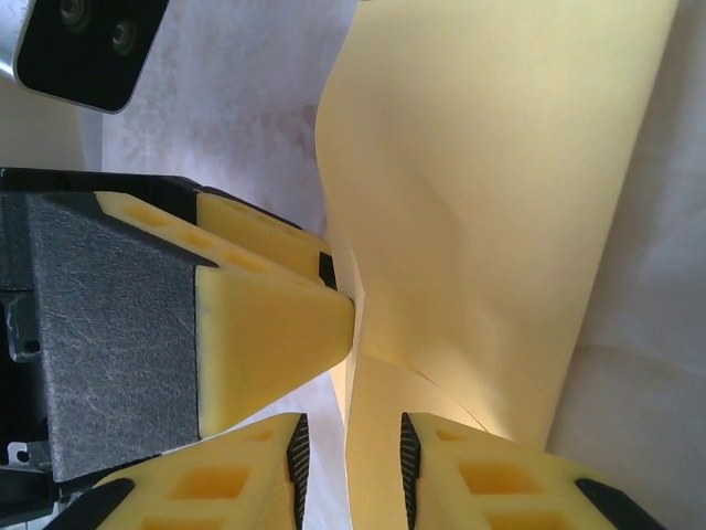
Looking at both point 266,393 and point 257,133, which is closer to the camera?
point 266,393

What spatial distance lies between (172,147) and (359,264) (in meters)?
0.227

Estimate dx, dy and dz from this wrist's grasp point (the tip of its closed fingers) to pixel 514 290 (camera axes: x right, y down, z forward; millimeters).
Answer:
(36, -30, 6)

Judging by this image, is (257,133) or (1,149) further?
(257,133)

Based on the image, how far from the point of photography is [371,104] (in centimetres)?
13.6

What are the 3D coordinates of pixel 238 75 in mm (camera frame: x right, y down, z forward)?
(-57, -96, 214)

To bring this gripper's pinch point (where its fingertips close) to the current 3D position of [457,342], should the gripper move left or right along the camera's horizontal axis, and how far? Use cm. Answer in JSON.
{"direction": "right", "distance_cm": 2.6}

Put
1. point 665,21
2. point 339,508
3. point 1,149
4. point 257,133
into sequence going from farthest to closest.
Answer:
point 257,133 → point 339,508 → point 1,149 → point 665,21

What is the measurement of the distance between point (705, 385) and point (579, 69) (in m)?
0.063

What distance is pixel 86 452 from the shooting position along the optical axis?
0.288ft

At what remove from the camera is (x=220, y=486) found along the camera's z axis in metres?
0.072

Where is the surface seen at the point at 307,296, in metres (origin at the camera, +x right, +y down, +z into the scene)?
(-0.010, 0.006, 0.095)

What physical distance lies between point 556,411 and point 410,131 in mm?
81

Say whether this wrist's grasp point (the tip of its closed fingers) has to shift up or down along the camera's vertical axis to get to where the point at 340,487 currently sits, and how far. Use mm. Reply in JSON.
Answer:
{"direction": "down", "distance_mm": 44}

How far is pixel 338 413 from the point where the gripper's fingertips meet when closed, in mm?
66

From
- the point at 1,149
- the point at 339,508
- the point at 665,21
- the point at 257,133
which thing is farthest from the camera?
the point at 257,133

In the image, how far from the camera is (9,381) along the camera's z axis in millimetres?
96

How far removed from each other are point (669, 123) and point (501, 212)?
0.036m

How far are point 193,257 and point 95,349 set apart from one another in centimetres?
2.6

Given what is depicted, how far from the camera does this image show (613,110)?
81 millimetres

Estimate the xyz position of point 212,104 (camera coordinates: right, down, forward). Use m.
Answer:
(-0.080, -0.093, 0.244)

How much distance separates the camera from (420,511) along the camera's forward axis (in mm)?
71

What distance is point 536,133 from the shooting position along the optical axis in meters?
0.094

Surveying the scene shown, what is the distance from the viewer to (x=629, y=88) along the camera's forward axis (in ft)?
0.260

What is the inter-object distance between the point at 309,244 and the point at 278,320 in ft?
0.175

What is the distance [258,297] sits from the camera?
86mm

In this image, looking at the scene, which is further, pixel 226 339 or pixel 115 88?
pixel 115 88
